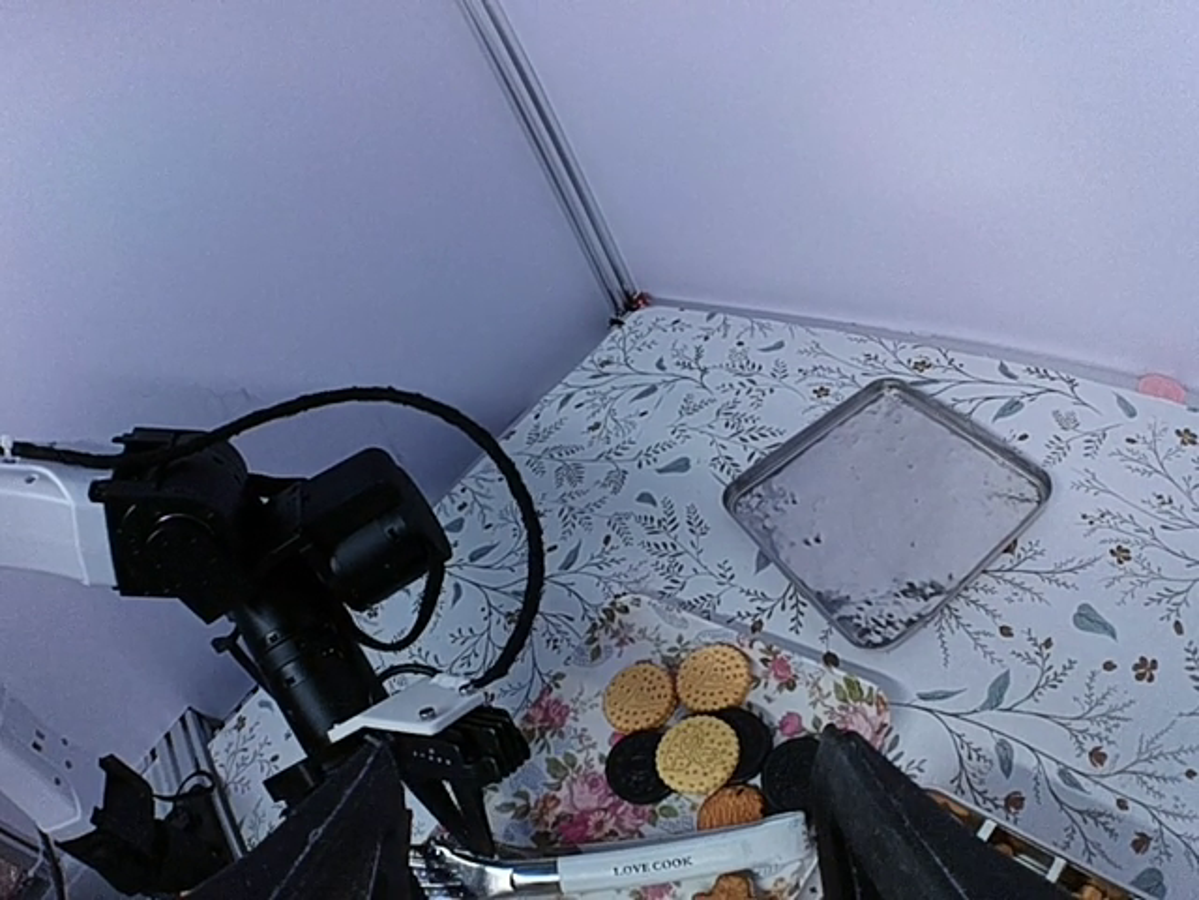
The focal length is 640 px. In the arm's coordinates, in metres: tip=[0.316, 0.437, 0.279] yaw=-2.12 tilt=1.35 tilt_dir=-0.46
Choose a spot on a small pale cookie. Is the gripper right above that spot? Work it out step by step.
Small pale cookie: pixel (639, 698)
Spot straight below the gripper: below the image
Gap right in the image ≈ -0.081 m
Gap up in the image ≈ 0.156 m
Image right, in the arm's axes = (cos(yaw), sin(yaw)) = (cos(-2.12), sin(-2.12)) = (-0.522, -0.853)
Image up, in the arm's axes = (-sin(yaw), cos(yaw)) = (0.853, -0.522)
Move = gap right × image right + gap up × image up = -0.081 × (-0.522, -0.853) + 0.156 × (0.853, -0.522) = (0.175, -0.012) m
Goal = tip + move = (0.316, 0.437) + (0.175, -0.012) = (0.491, 0.425) m
Length of the move = √(0.175² + (-0.012)²) = 0.175 m
Lined up (within 0.02 m)? 0.175 ≥ 0.02, so no
